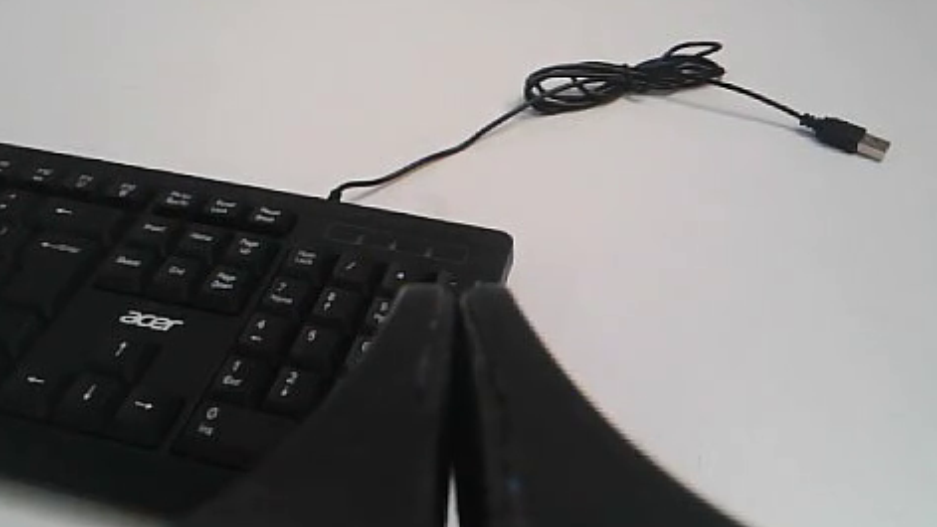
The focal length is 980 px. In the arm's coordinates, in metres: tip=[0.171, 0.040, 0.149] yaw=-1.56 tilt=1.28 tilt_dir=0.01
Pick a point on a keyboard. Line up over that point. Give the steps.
Keyboard: pixel (104, 293)
Spot straight below the gripper: below the image
Error right in the image ≈ -0.121 m
Error up in the image ≈ 0.178 m
Image right, in the arm's axes = (cos(yaw), sin(yaw)) = (cos(-1.56), sin(-1.56)) = (0.011, -1.000)
Image up, in the arm's axes = (-sin(yaw), cos(yaw)) = (1.000, 0.011)
Move = error right × image right + error up × image up = -0.121 × (0.011, -1.000) + 0.178 × (1.000, 0.011) = (0.177, 0.123) m
New position = tip + move = (0.171, 0.040) + (0.177, 0.123) = (0.348, 0.163) m
Distance to move = √(0.177² + 0.123²) = 0.216 m
Lined up to begin with (within 0.02 m)? 0.216 ≥ 0.02, so no
